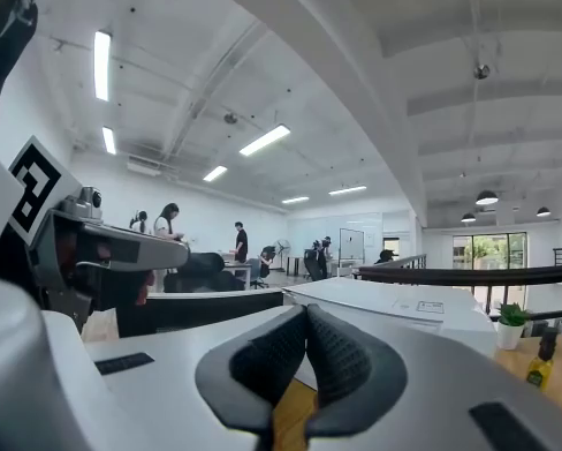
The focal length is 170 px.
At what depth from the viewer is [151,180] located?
18.114 feet

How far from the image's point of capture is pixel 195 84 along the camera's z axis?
2.57 m

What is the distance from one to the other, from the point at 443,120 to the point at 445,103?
21.77 inches

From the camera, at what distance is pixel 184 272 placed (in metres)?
1.20

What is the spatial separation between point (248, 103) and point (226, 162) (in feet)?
10.05

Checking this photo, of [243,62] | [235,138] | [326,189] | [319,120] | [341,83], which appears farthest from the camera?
[326,189]

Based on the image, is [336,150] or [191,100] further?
[336,150]

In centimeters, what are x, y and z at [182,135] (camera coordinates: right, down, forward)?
(-269.7, -235.3, 412.9)

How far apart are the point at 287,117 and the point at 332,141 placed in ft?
4.80

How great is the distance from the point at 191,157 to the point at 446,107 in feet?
24.35

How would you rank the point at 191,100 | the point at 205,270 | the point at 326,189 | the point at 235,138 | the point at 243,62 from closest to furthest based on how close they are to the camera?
1. the point at 205,270
2. the point at 243,62
3. the point at 191,100
4. the point at 235,138
5. the point at 326,189

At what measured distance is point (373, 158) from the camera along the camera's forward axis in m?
4.82

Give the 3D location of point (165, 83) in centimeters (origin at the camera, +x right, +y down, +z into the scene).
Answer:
(-233.2, -266.2, 252.5)

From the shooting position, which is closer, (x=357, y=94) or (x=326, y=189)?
(x=357, y=94)

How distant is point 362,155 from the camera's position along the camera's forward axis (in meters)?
4.73

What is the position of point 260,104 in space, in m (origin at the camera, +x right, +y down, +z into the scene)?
(-0.493, -2.558, 3.269)

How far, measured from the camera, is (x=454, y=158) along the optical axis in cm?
351.6

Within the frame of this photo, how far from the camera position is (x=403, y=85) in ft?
7.12

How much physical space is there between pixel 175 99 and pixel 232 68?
1.57 metres

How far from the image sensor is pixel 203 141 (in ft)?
15.61

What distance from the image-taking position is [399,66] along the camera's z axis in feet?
6.00

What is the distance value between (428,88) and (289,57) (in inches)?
102.95
